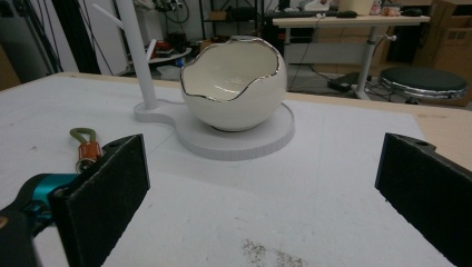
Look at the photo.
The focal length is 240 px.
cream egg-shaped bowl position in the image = (234, 83)
